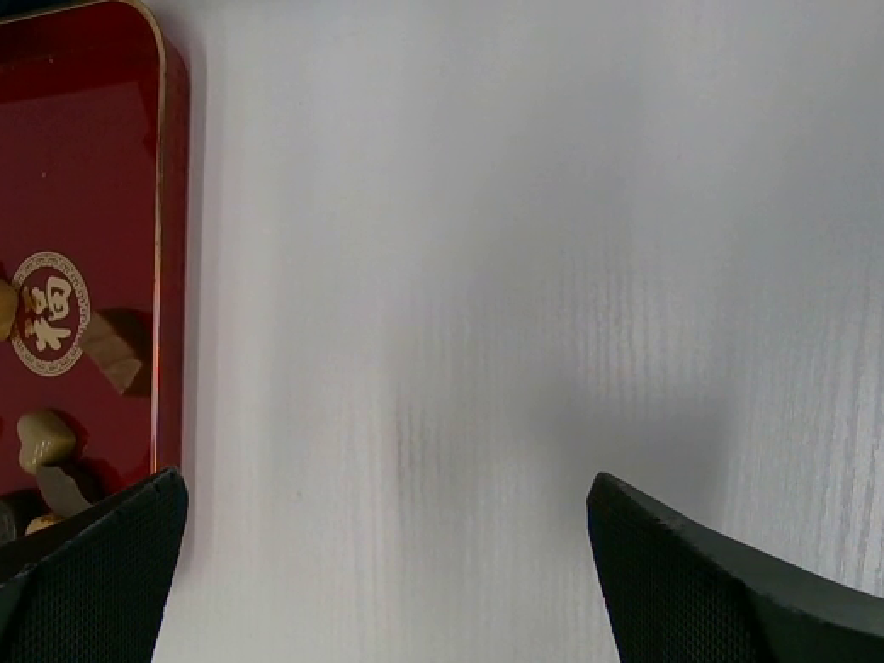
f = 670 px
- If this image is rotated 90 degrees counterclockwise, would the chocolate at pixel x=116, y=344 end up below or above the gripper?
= below
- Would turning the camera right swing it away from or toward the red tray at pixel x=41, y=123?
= away from
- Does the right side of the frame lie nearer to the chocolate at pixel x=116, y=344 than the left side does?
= no
